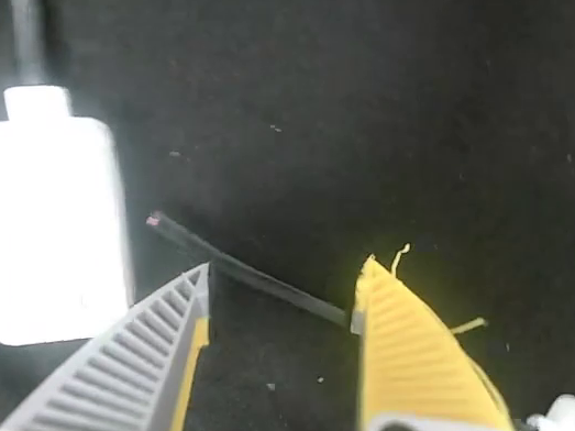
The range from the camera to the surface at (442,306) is 15.5 cm.
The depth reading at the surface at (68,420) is 8.0 cm.
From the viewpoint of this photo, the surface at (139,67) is 13.0 cm away.
